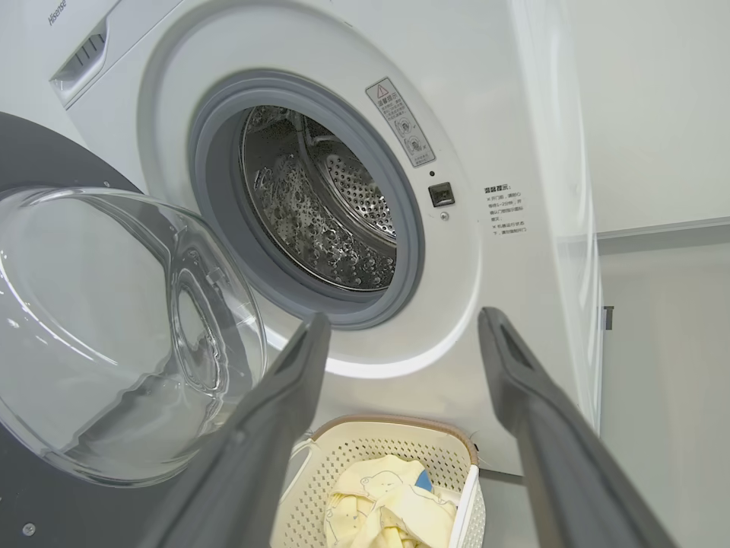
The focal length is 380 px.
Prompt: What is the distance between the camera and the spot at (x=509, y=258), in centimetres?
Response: 33.0 cm.

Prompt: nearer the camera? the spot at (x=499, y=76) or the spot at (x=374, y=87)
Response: The spot at (x=499, y=76).

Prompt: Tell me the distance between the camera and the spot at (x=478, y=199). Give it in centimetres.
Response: 31.4 cm.

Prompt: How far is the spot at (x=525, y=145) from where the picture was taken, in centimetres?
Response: 27.2 cm.

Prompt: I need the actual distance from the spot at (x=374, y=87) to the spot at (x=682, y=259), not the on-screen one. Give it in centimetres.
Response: 85.2 cm.

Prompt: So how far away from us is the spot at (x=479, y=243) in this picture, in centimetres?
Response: 33.9 cm.

